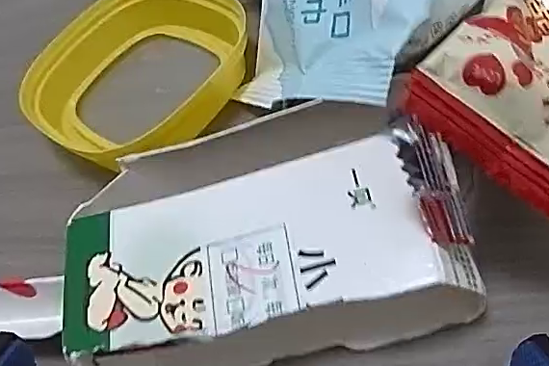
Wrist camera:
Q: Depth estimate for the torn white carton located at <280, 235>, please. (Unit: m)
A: 0.119
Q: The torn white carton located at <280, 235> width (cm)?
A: 5.2
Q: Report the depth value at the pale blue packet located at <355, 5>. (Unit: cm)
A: 13.7
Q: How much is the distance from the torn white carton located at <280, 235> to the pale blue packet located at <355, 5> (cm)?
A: 5.9
